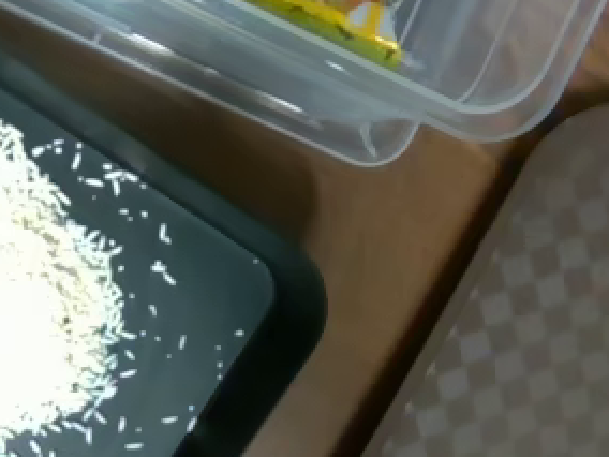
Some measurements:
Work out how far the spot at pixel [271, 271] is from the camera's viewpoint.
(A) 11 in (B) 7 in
A
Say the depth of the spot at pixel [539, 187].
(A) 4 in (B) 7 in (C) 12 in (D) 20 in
C
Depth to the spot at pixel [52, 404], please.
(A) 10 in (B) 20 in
A
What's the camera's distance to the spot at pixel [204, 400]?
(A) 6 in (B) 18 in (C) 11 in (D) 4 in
C
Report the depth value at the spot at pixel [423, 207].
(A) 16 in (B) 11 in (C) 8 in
B
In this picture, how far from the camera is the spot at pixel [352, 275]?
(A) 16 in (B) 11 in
B
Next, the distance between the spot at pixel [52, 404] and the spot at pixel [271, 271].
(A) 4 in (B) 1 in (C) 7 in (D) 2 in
A
